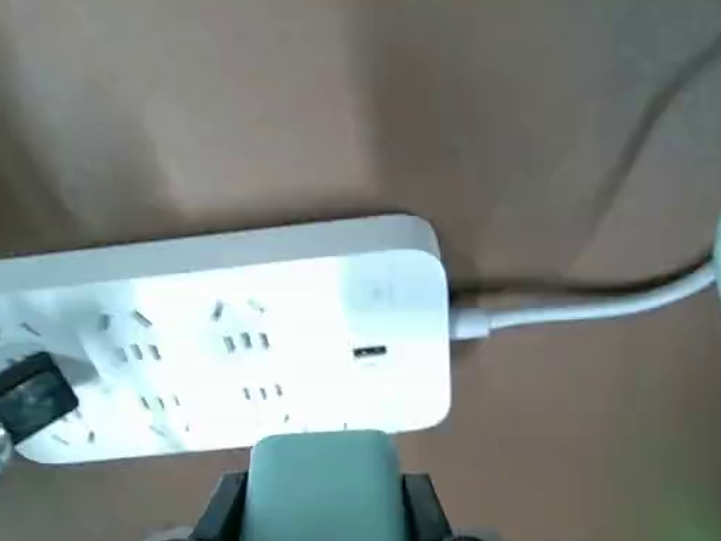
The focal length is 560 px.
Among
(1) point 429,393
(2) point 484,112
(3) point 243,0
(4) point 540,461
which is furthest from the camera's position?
(4) point 540,461

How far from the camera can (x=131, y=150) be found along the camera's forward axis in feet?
0.623

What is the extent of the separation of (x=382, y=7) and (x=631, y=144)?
3.88 inches

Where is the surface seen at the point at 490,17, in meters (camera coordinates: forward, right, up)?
(0.173, 0.040, 0.077)

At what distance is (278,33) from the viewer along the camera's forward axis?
0.173 metres

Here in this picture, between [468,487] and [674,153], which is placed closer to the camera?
[674,153]

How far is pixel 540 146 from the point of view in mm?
196

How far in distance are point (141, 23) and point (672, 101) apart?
17.3 centimetres

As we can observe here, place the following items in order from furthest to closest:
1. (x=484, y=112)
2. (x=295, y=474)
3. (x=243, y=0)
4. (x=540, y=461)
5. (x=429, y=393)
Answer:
(x=540, y=461), (x=429, y=393), (x=484, y=112), (x=243, y=0), (x=295, y=474)

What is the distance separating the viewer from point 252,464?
0.468 ft

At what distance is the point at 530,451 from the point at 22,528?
27.7 centimetres

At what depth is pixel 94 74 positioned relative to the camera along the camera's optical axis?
176 mm

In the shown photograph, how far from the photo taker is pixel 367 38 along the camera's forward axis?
0.175 m

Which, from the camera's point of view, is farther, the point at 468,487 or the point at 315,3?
the point at 468,487

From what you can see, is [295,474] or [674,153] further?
[674,153]

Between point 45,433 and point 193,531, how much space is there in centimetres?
14.1

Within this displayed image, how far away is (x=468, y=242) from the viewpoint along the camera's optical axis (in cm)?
21.5

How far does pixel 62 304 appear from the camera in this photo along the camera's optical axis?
0.189m

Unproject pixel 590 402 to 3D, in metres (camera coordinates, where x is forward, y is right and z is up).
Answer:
(0.265, 0.111, -0.064)

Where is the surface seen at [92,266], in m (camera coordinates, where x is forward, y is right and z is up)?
(0.195, -0.094, 0.001)

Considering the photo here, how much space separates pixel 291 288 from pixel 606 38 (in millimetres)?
129

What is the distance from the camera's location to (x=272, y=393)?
21.2 cm

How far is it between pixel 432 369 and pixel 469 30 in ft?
0.383
